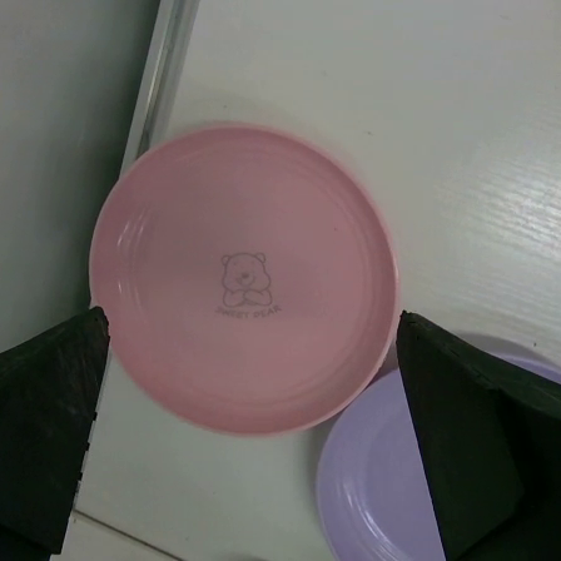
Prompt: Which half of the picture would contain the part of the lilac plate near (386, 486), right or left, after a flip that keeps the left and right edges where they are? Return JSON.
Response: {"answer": "right"}

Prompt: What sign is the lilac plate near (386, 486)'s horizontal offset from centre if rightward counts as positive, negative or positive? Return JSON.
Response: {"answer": "positive"}

